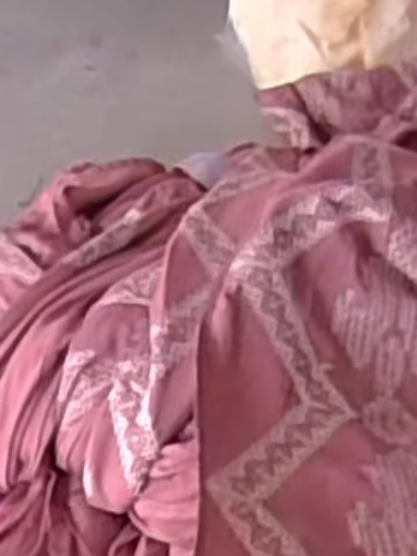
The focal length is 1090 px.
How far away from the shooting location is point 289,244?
0.642 metres

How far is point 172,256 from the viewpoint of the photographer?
25.23 inches

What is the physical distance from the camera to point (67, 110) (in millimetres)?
1223

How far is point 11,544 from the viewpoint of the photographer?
0.649 metres

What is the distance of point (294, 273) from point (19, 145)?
656 mm

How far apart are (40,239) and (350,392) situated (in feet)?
0.825

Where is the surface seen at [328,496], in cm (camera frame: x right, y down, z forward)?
(5.9, 10.7, 54.0)

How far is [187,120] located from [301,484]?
0.700m

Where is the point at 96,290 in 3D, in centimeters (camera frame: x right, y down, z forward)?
(-6.7, 0.7, 66.7)

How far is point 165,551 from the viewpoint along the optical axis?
605 millimetres

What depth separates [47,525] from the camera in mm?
656

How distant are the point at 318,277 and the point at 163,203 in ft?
0.516

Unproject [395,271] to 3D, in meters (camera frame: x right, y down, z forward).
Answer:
(0.113, -0.004, 0.650)

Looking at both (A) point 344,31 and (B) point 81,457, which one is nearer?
(B) point 81,457

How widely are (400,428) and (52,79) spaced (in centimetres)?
76.6

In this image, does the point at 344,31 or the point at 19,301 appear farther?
the point at 344,31

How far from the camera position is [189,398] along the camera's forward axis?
1.952 feet

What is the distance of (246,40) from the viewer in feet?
3.787

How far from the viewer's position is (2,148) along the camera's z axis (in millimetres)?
1228

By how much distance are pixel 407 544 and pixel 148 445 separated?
152mm
